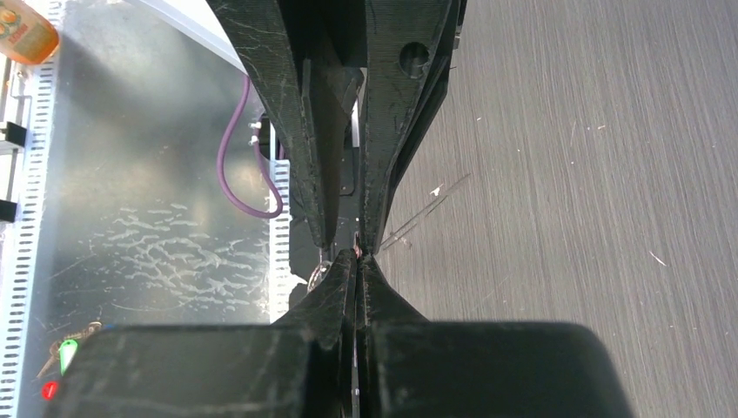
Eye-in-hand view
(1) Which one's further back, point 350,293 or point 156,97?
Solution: point 156,97
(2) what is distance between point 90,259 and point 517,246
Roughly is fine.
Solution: 581 mm
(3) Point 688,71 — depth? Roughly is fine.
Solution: 522 mm
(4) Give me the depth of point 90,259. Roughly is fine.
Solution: 518 mm
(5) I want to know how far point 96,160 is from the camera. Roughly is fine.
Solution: 546 mm
